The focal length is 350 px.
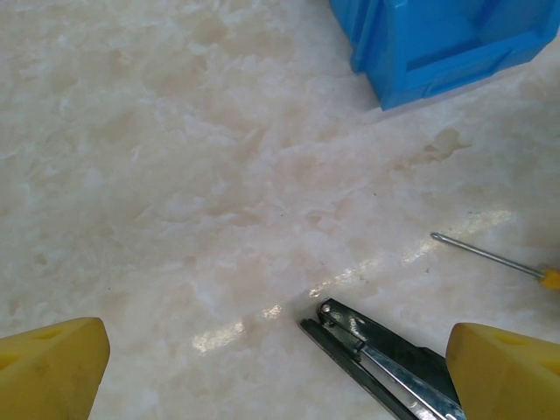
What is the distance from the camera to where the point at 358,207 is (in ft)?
1.060

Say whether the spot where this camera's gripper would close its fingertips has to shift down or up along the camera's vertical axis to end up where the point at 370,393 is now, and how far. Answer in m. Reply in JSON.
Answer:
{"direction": "down", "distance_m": 0.109}

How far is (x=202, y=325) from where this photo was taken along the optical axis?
305mm

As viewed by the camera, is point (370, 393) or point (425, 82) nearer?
point (370, 393)

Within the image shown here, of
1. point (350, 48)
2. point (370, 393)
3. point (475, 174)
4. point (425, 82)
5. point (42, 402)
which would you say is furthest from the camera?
point (350, 48)

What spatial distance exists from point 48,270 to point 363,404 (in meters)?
0.310

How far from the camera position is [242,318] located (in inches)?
12.00

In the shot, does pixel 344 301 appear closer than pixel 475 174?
Yes

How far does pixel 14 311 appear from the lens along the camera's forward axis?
31.8 centimetres

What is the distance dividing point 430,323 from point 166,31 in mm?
403

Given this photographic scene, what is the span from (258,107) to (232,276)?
0.173 metres

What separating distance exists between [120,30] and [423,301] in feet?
1.404

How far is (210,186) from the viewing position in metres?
0.337

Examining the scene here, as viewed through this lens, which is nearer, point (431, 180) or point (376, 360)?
point (376, 360)

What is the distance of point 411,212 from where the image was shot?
31.9 centimetres

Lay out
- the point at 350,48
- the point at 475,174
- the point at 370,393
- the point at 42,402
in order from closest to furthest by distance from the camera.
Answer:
the point at 42,402 < the point at 370,393 < the point at 475,174 < the point at 350,48

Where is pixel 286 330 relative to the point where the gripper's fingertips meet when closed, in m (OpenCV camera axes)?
(0.010, 0.068, 0.207)

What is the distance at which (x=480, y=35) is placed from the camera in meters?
0.355

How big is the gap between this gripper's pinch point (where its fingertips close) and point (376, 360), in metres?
0.212

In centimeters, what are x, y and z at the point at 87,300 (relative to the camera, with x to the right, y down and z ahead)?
(-17.3, 8.1, 31.6)

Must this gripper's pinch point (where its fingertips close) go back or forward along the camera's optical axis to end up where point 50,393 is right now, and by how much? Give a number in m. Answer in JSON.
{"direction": "back", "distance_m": 0.022}

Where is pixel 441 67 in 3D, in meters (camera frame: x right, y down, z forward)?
(0.144, -0.125, 0.293)

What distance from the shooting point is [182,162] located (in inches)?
13.57

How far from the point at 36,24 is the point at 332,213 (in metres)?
0.405

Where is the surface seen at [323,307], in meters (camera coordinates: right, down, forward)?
(0.040, 0.076, 0.278)

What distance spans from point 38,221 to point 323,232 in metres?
0.279

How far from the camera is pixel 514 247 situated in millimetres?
306
